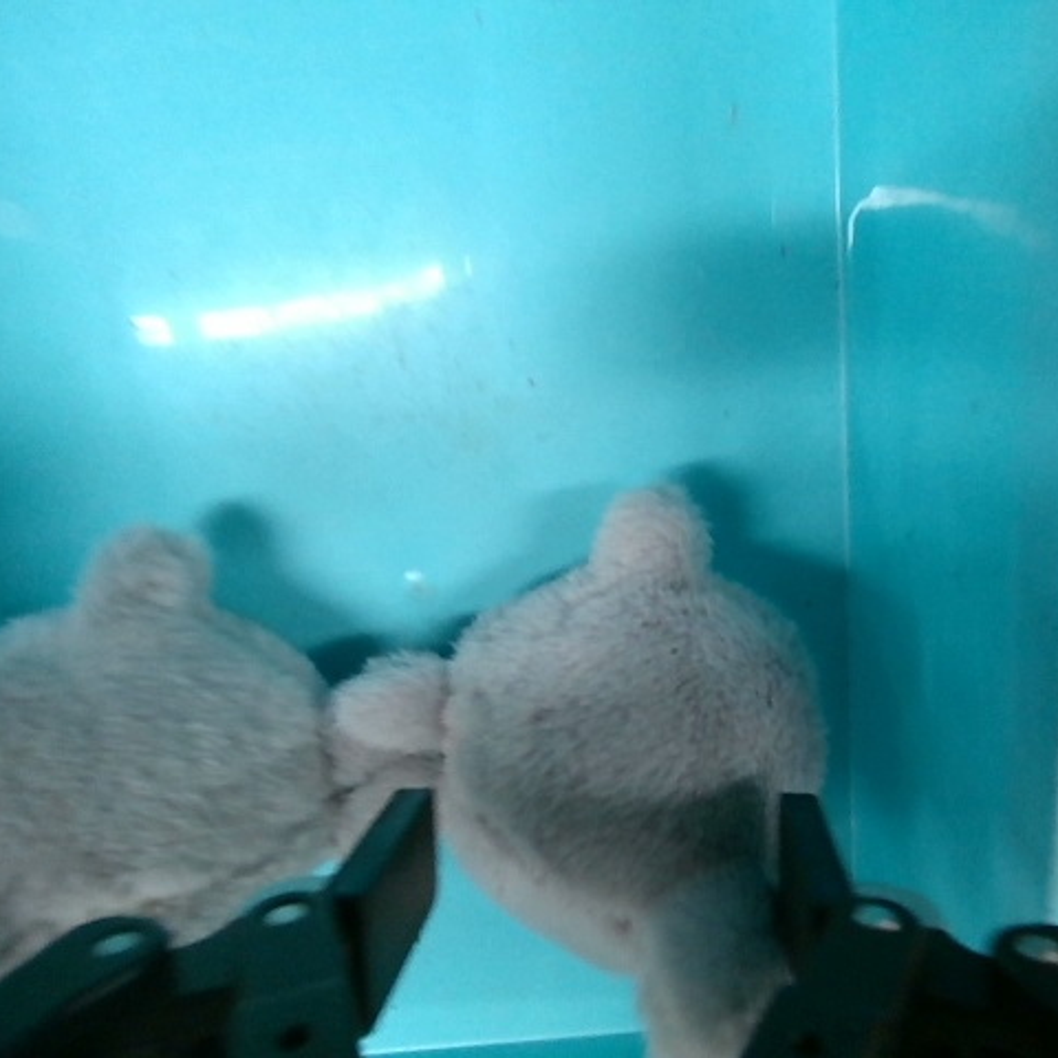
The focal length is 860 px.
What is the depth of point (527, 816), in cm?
16.2
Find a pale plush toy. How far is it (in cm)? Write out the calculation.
Pixel: (613, 732)
Edges: (500, 901), (803, 656)
Size in pixels = √((803 − 500)² + (901 − 656)²) = 390 px
Physical size ≈ 8.0 cm
Depth = focal length × physical size ÷ size in pixels = 860 × 8.0 ÷ 390 = 17.6 cm
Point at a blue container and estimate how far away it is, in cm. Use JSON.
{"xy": [353, 287], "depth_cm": 19.7}
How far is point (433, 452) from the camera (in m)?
0.209
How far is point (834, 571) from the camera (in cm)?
22.1
